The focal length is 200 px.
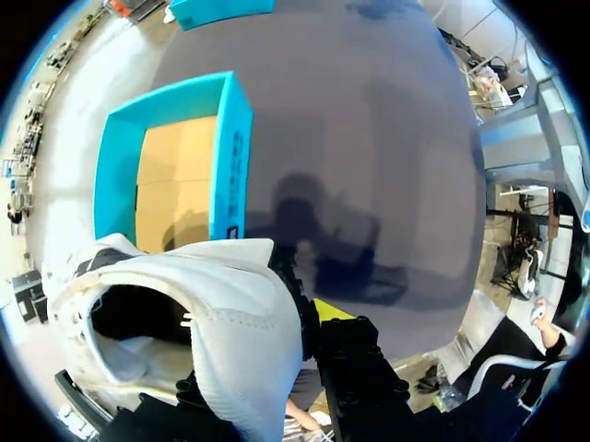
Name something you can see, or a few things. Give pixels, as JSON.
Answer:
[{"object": "white fabric shoe", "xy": [226, 296]}]

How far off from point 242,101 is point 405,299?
1.728 feet

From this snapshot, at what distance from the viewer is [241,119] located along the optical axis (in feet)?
0.926

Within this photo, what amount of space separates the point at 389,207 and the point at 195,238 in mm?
399

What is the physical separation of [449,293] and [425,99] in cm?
50.9

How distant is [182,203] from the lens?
14.10 inches

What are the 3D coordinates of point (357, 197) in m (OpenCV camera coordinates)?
(0.123, -0.054, 0.358)

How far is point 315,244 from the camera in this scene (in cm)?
36.8

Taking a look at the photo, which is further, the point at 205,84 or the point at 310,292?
the point at 310,292

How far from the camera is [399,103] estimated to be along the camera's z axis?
335 mm

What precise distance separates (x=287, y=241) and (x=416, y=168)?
1.043 ft

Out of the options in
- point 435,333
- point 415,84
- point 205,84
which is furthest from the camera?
point 435,333

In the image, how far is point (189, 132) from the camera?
343mm

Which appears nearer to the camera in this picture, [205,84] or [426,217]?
[205,84]

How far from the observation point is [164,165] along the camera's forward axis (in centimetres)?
35.0

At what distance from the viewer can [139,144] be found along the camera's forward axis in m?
0.333

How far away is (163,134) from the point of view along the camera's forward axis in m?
0.342

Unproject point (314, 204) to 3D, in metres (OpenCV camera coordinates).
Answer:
(0.040, -0.039, 0.361)
